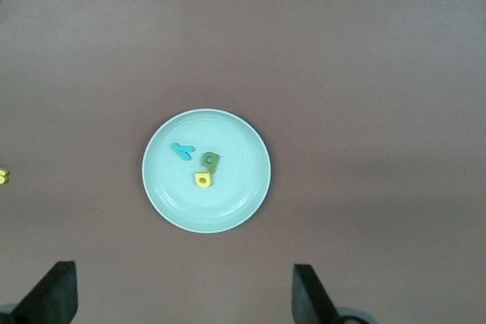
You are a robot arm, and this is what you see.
Query: Right or left: which way to slide the gripper toward the green plate near x=238, y=195?
Result: right
Query: How far ahead of the fingertips, along the approach axis, is the green plate near x=238, y=195? I need it in mm. Digits only.
Result: 418
